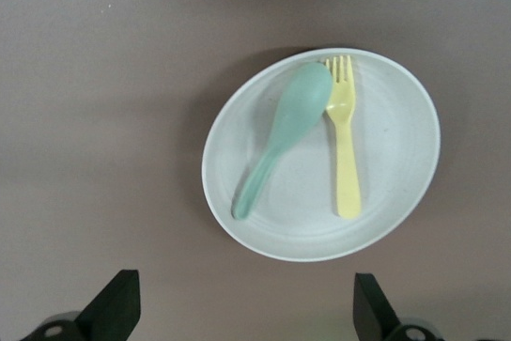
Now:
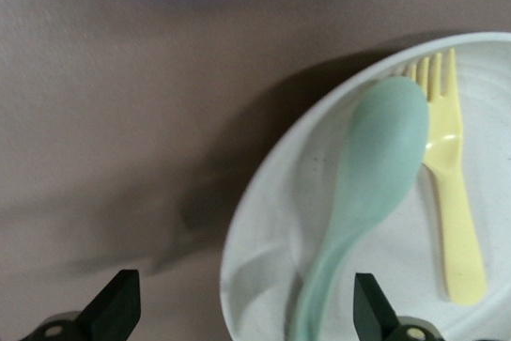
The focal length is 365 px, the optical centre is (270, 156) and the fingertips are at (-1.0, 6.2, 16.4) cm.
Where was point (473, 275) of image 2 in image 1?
[353, 199]
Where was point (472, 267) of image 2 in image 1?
[352, 193]
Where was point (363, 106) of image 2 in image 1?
[297, 73]
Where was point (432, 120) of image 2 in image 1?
[335, 92]
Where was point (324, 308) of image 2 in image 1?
[258, 191]
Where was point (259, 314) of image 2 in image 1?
[221, 184]
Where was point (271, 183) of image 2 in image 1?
[242, 105]
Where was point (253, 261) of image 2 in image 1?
[223, 150]
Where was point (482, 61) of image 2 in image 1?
[369, 67]
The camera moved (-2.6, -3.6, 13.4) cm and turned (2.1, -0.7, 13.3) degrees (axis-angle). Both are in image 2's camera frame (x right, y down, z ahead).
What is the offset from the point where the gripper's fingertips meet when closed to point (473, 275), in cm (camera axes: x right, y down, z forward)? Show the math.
Same point in image 1: (353, 199)
Lens distortion: small
With the camera's turn undone = (353, 199) rotated by (-2.1, 0.7, -13.3) degrees = (367, 192)
Shift in x = 367 - 473 = -106 px
Pixels from centre = 367 - 270 = 97 px
Depth = (focal length * move right - pixels from centre * move ahead) / shift = (365 * (-2.6) - 97 * 13.4) / (-106) = (-949 - 1299.8) / (-106) = -2248.8 / (-106) = 21.2 cm
Right of the camera = (x - centre x) * depth / focal length = (473 - 270) * 21.2 / 365 = 11.8 cm
Down from the camera = (y - centre y) * depth / focal length = (275 - 156) * 21.2 / 365 = 6.9 cm
From the fingertips = (right, down, depth) - fingertips = (11.8, 6.9, 21.2) - (-1.0, 6.2, 16.4) = (12.8, 0.7, 4.8) cm
Between the fingers? no
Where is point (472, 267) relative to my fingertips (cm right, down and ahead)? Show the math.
Same point in image 1: (352, 193)
Lens distortion: small
With the camera's turn undone = (352, 193) rotated by (-2.1, 0.7, -13.3) degrees = (365, 186)
Shift in x = 365 - 472 = -107 px
Pixels from centre = 365 - 270 = 95 px
Depth = (focal length * move right - pixels from centre * move ahead) / shift = (365 * (-2.6) - 95 * 13.4) / (-107) = (-949 - 1273) / (-107) = -2222 / (-107) = 20.8 cm
Right of the camera = (x - centre x) * depth / focal length = (472 - 270) * 20.8 / 365 = 11.5 cm
Down from the camera = (y - centre y) * depth / focal length = (267 - 156) * 20.8 / 365 = 6.3 cm
From the fingertips = (right, down, depth) - fingertips = (11.5, 6.3, 20.8) - (-1.0, 6.2, 16.4) = (12.5, 0.1, 4.4) cm
Between the fingers? no
